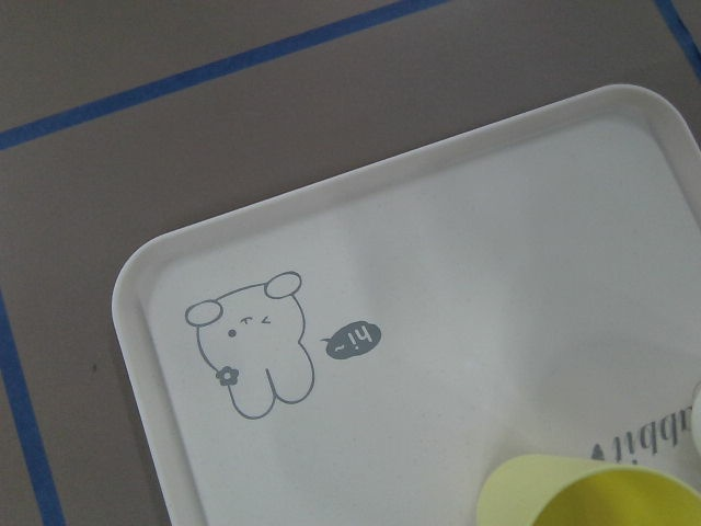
1. Depth to the spot at x=578, y=448, please. Write numbers in words.
twenty-five centimetres
2. Estimate depth: the spot at x=485, y=178. Write numbers in words.
twenty-seven centimetres
3. Please report the distance between the lens and the spot at x=310, y=181. Write numbers in words.
twenty-seven centimetres
4. What's the distance to the spot at x=525, y=164 from the camera position? Write numbers in words.
twenty-seven centimetres
5. Say the depth of the spot at x=415, y=265. Write numbers in words.
twenty-six centimetres
6. Work out how far the spot at x=50, y=422 is from the camera's viewpoint. Write numbers in words.
twenty-four centimetres
7. Give me the range from the camera to the spot at x=44, y=221. Write numbers in words.
twenty-six centimetres
